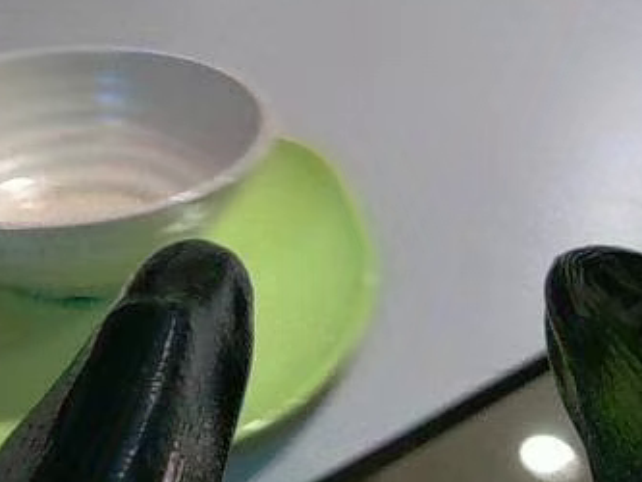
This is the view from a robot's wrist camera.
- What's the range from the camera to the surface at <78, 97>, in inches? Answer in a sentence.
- The surface at <78, 97> sits 13.8 inches from the camera.
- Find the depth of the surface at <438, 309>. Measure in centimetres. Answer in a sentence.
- From the viewpoint of this photo, the surface at <438, 309> is 31.4 centimetres away.
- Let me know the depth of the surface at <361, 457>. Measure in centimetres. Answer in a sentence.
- From the lens, the surface at <361, 457> is about 25.6 centimetres away.
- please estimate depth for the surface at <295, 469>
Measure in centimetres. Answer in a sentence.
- Seen from the camera, the surface at <295, 469> lies at a depth of 24.9 centimetres.
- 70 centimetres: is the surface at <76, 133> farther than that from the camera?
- No
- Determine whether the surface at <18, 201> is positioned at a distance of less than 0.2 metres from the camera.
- No
